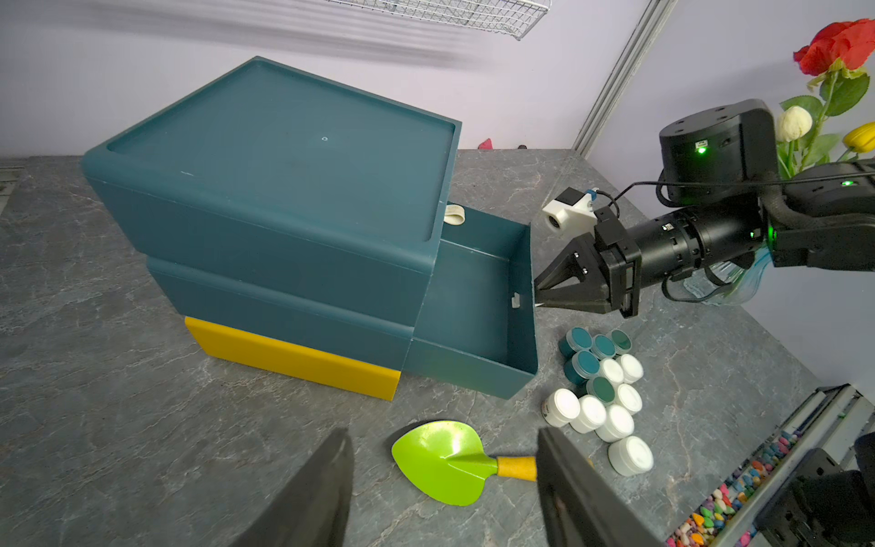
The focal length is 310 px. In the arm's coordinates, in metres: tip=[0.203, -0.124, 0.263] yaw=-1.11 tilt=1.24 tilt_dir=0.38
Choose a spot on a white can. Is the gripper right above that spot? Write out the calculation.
White can: at (630, 454)
Where the gripper would land: (374, 532)
Error right in the image ≈ 0.272 m
Error up in the image ≈ 0.067 m
Image right, in the arm's axes = (cos(yaw), sin(yaw)) = (cos(-1.11), sin(-1.11)) = (0.445, -0.896)
Image up, in the arm's axes = (-sin(yaw), cos(yaw)) = (0.896, 0.445)
Move = error right × image right + error up × image up = 0.272 × (0.445, -0.896) + 0.067 × (0.896, 0.445) = (0.181, -0.214) m
New position = tip + move = (0.203, -0.124) + (0.181, -0.214) = (0.384, -0.338) m
Distance to move = √(0.181² + (-0.214)²) = 0.280 m
Lined up (within 0.02 m)? 0.280 ≥ 0.02, so no
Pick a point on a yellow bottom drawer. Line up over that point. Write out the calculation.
Yellow bottom drawer: at (232, 344)
Where the gripper would land: (374, 532)
Error right in the image ≈ -0.154 m
Error up in the image ≈ 0.120 m
Image right, in the arm's axes = (cos(yaw), sin(yaw)) = (cos(-1.11), sin(-1.11)) = (0.445, -0.896)
Image up, in the arm's axes = (-sin(yaw), cos(yaw)) = (0.896, 0.445)
Move = error right × image right + error up × image up = -0.154 × (0.445, -0.896) + 0.120 × (0.896, 0.445) = (0.039, 0.191) m
New position = tip + move = (0.203, -0.124) + (0.039, 0.191) = (0.242, 0.067) m
Distance to move = √(0.039² + 0.191²) = 0.195 m
Lined up before moving (within 0.02 m)? 0.195 ≥ 0.02, so no
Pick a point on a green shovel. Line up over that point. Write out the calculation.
Green shovel: at (439, 454)
Where the gripper would land: (374, 532)
Error right in the image ≈ 0.058 m
Error up in the image ≈ 0.061 m
Image right, in the arm's axes = (cos(yaw), sin(yaw)) = (cos(-1.11), sin(-1.11)) = (0.445, -0.896)
Image up, in the arm's axes = (-sin(yaw), cos(yaw)) = (0.896, 0.445)
Move = error right × image right + error up × image up = 0.058 × (0.445, -0.896) + 0.061 × (0.896, 0.445) = (0.080, -0.025) m
New position = tip + move = (0.203, -0.124) + (0.080, -0.025) = (0.283, -0.149) m
Distance to move = √(0.080² + (-0.025)²) = 0.084 m
Lined up before moving (within 0.02 m)? 0.084 ≥ 0.02, so no
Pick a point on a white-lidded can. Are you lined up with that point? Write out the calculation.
White-lidded can: at (588, 422)
Where the gripper would land: (374, 532)
Error right in the image ≈ 0.232 m
Error up in the image ≈ 0.097 m
Image right, in the arm's axes = (cos(yaw), sin(yaw)) = (cos(-1.11), sin(-1.11)) = (0.445, -0.896)
Image up, in the arm's axes = (-sin(yaw), cos(yaw)) = (0.896, 0.445)
Move = error right × image right + error up × image up = 0.232 × (0.445, -0.896) + 0.097 × (0.896, 0.445) = (0.190, -0.165) m
New position = tip + move = (0.203, -0.124) + (0.190, -0.165) = (0.393, -0.289) m
Distance to move = √(0.190² + (-0.165)²) = 0.252 m
Lined up (within 0.02 m)? 0.252 ≥ 0.02, so no
